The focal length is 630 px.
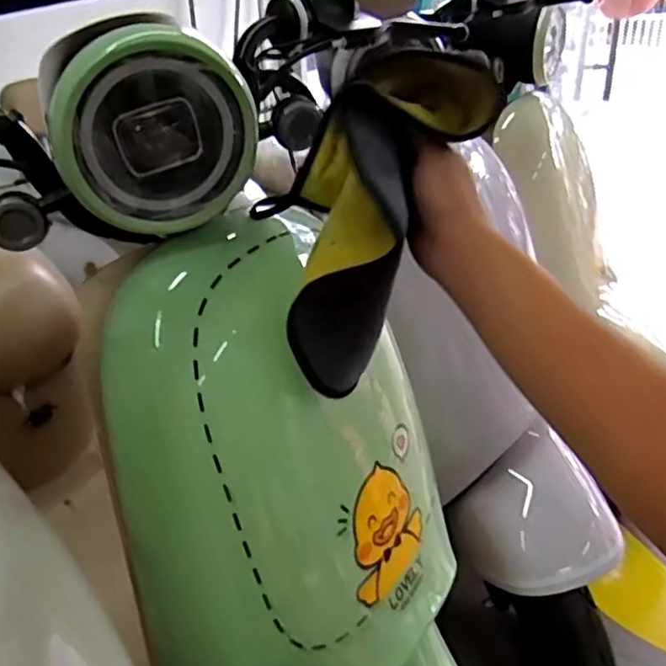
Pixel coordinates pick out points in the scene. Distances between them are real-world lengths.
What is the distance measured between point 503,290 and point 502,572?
0.651 meters

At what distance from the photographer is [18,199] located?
0.492 meters

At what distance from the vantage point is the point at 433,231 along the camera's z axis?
17.79 inches

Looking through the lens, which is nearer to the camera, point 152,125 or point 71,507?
point 152,125

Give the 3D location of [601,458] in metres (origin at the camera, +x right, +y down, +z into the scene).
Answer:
(0.169, 0.078, 0.413)

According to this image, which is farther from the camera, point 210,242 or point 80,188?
point 210,242

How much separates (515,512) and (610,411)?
0.636 metres

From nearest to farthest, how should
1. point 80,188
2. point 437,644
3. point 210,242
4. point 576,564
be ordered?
point 80,188
point 210,242
point 437,644
point 576,564

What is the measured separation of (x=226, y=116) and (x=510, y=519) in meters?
0.750

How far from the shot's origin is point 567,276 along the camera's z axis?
1333 millimetres

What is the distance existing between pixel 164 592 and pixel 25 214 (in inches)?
13.30

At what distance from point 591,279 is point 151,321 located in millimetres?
1085

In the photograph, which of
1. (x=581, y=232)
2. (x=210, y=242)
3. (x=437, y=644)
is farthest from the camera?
(x=581, y=232)

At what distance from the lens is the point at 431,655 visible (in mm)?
704

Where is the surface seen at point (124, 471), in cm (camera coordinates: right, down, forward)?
(-17.2, 11.4, 51.9)

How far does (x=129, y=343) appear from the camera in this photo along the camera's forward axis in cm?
51.4

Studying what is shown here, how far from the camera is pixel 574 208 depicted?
4.329ft

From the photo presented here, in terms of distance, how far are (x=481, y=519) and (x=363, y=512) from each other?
451mm

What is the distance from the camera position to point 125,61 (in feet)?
1.377

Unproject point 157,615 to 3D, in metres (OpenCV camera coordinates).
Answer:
(-0.152, 0.244, 0.554)

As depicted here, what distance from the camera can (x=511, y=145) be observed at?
125.6 centimetres

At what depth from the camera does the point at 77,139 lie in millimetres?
434

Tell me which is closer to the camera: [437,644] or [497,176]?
[437,644]
